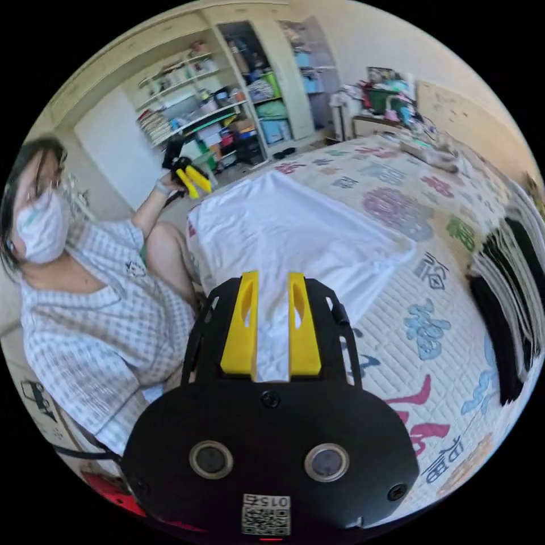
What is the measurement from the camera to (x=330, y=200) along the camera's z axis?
31.2 centimetres

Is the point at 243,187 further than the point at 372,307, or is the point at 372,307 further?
the point at 243,187

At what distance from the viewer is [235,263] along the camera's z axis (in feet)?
0.91

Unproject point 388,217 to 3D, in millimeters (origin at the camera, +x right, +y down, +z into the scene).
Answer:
(221, -114, 245)

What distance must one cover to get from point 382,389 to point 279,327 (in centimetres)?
15.5

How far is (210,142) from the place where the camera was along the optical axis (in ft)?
4.33

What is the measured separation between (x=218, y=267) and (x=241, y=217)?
141 mm

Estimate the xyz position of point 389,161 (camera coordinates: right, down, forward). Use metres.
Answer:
(0.384, -0.379, 0.357)

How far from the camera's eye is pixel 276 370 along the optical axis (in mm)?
178

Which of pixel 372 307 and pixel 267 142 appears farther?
pixel 267 142

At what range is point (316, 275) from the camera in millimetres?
235

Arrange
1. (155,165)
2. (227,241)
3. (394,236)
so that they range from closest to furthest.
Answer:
(394,236) < (227,241) < (155,165)

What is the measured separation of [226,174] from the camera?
66.27 inches

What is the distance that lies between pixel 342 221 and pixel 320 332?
0.871ft

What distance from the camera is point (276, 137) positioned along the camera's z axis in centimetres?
150.9

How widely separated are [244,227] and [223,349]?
0.974ft

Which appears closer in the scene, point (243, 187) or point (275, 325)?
point (275, 325)

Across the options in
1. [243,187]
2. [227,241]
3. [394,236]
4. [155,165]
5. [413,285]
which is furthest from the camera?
[155,165]

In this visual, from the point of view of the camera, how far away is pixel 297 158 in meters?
0.51

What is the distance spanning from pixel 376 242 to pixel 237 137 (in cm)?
190.0

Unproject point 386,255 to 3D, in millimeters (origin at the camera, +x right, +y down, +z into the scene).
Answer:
(179, -33, 213)

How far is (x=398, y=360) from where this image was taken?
14.1 cm

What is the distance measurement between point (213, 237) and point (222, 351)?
0.31 metres
